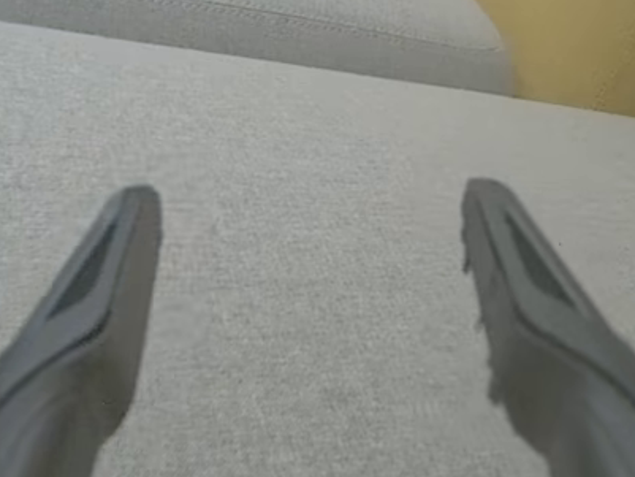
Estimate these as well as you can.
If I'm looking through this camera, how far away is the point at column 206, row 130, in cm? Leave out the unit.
32.7
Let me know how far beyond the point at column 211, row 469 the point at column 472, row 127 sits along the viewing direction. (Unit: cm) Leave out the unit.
21.8
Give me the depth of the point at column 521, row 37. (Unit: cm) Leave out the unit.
76.1
